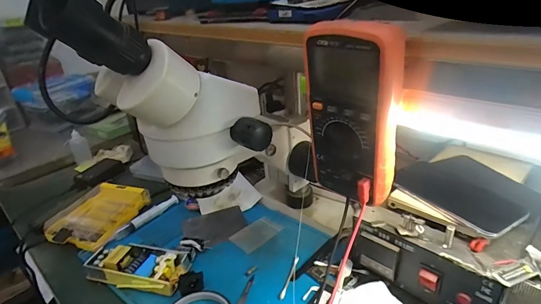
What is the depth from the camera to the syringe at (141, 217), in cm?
58.5
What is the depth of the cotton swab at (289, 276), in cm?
45.4
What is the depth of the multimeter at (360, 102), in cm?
34.1
